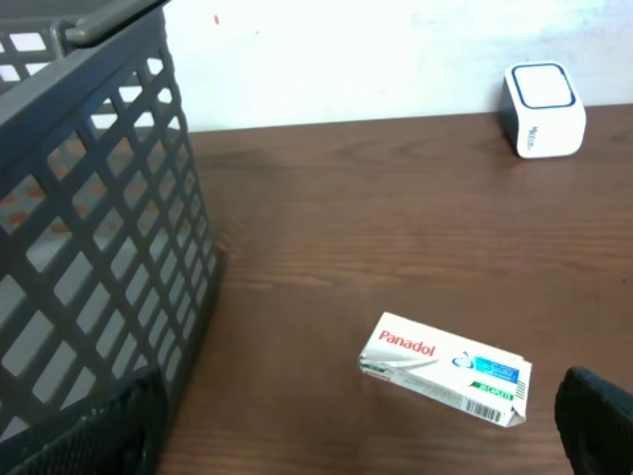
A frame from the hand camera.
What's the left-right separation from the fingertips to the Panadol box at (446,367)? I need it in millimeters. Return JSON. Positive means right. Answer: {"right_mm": 66}
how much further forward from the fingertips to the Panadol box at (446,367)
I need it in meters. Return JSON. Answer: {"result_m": 0.186}
